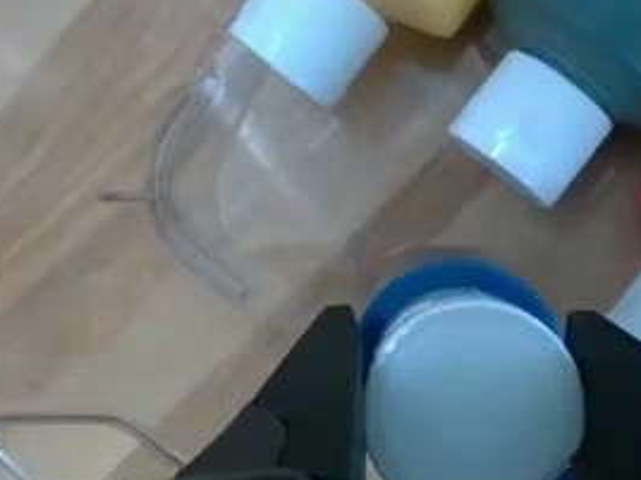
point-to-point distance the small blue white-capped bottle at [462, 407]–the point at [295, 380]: 21 mm.
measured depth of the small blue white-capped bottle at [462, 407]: 91 mm.
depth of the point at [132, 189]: 203 mm.
